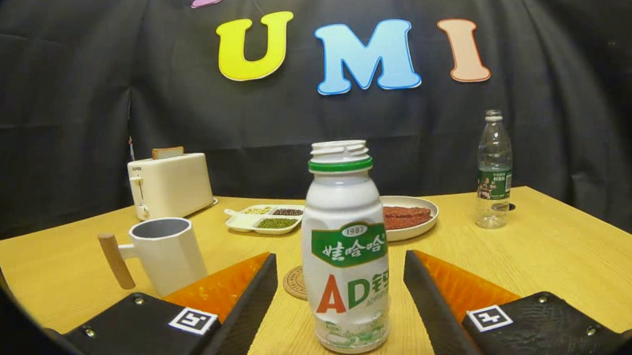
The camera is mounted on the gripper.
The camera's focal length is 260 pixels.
the coaster located at (x=296, y=283) depth (inches) = 11.8
viewer distance to the spot at pixel (x=189, y=0) (inches) = 32.3
measured depth of the bottle located at (x=346, y=248) (inches) = 5.7
